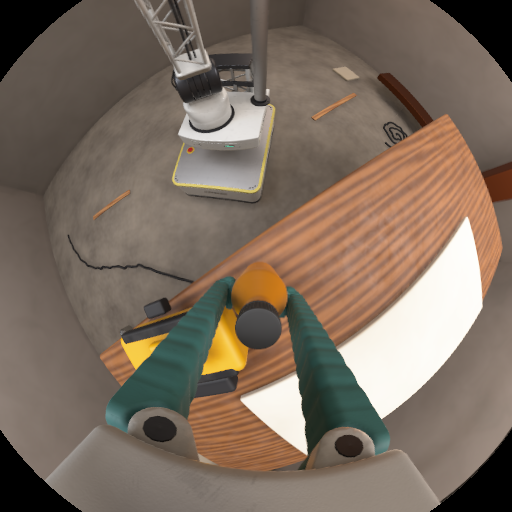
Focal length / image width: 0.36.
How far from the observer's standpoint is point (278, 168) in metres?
1.189

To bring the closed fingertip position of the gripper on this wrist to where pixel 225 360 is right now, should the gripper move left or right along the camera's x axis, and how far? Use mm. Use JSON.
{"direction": "left", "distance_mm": 58}

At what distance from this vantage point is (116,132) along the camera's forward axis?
1.214 m

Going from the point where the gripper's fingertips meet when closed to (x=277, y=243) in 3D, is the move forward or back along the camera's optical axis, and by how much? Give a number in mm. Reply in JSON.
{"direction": "forward", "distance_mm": 107}

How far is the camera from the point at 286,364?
0.408 meters

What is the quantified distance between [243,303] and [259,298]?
2.2cm

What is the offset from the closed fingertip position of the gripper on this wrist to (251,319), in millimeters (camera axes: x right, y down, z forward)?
(-6, -21, -170)

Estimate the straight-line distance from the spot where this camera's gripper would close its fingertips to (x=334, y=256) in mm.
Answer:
215

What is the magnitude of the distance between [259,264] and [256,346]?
0.190 metres

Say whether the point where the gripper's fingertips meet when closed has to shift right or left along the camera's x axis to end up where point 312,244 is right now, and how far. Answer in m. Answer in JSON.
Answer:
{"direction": "right", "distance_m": 0.123}

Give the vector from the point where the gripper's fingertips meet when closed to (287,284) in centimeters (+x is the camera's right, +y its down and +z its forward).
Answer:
(6.7, -0.3, 10.8)

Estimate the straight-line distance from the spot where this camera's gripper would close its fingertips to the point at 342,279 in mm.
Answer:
225

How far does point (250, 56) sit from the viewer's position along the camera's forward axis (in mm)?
471

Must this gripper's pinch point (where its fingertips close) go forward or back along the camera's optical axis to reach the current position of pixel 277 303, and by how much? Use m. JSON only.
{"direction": "back", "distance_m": 0.112}

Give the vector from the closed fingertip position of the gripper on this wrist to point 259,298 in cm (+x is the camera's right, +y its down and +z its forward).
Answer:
(0.0, -2.8, -13.2)

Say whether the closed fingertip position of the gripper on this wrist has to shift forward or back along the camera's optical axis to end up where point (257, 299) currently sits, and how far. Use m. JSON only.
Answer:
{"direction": "back", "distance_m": 0.136}

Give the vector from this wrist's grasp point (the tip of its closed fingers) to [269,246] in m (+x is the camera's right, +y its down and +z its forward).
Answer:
(0.026, -0.086, 0.108)

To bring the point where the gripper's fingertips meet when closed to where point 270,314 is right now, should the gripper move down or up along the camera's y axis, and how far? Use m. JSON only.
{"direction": "up", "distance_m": 0.025}

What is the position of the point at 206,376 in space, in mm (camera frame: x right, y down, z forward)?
(-96, 234, 302)
